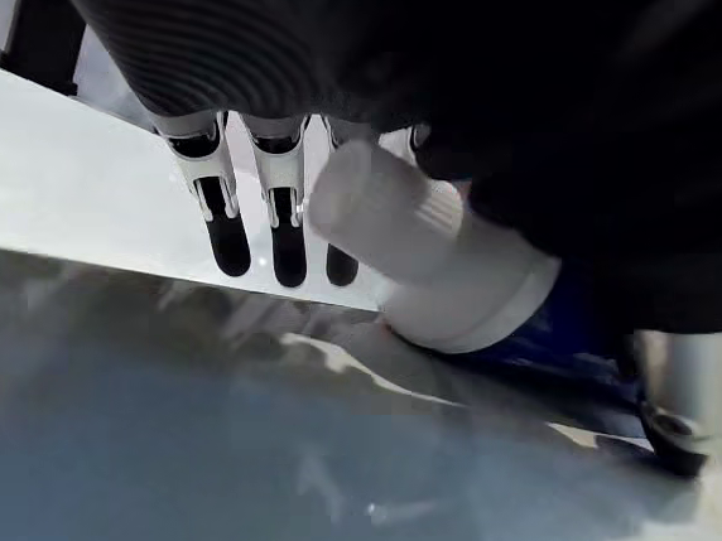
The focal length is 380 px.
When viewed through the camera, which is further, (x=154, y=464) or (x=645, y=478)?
(x=645, y=478)

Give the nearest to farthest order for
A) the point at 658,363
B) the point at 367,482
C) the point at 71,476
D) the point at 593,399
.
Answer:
the point at 71,476, the point at 367,482, the point at 658,363, the point at 593,399

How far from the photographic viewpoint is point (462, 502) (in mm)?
88

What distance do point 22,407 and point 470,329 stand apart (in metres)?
0.14

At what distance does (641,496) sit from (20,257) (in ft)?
0.67

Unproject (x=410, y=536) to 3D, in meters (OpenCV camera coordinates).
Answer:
(0.009, 0.046, 0.065)

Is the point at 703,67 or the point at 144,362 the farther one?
the point at 144,362

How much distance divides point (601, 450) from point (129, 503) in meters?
0.15

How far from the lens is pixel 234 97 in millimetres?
79

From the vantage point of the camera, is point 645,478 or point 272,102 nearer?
point 272,102

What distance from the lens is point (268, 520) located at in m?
0.06

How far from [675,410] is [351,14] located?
0.14 meters

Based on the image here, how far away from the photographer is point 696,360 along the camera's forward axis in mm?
98

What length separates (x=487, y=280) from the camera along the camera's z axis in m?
0.15

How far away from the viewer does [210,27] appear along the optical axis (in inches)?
2.62

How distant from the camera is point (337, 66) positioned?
75 millimetres

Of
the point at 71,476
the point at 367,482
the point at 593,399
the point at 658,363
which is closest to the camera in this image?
the point at 71,476

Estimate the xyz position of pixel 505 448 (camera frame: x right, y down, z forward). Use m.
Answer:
(0.045, 0.056, 0.117)

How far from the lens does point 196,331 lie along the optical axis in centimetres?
11.0

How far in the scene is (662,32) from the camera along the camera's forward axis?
0.07m

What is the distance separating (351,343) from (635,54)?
0.10m

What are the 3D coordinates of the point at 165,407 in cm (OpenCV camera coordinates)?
(-4.3, 3.0, 8.2)

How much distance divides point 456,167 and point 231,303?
0.09 m
